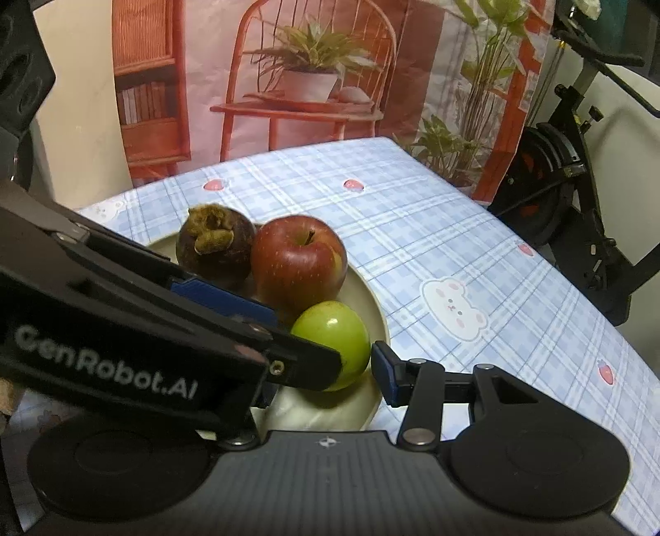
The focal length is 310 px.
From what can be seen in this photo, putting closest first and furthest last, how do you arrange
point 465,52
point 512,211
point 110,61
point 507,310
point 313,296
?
point 313,296
point 507,310
point 110,61
point 465,52
point 512,211

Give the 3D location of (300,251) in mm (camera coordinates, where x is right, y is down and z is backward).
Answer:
(-15, -11, -170)

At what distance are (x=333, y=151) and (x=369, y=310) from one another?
306mm

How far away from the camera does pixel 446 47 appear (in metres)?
0.634

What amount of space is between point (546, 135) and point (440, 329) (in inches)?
40.70

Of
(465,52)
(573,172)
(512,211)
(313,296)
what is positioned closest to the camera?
(313,296)

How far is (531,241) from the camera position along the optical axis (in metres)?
0.957

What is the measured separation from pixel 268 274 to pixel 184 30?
743 millimetres

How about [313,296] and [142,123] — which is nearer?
[313,296]

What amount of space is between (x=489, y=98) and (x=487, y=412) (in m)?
1.000

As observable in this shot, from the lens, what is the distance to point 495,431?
0.177 feet

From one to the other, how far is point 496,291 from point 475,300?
3.2 cm

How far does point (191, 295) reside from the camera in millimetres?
131

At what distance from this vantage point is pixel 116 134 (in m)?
0.670

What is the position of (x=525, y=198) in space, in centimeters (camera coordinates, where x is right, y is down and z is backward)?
(73.0, -27.2, -94.8)

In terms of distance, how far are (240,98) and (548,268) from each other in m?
0.763

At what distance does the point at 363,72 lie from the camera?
68.3 centimetres

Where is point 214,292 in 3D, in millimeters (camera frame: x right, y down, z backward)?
(-53, 10, -139)

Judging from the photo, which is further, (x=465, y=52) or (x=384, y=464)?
(x=465, y=52)

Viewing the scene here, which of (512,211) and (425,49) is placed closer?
(425,49)

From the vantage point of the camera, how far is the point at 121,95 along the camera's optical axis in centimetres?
58.1

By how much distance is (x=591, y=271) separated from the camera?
69.1 cm

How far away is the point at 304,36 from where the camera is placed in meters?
0.590
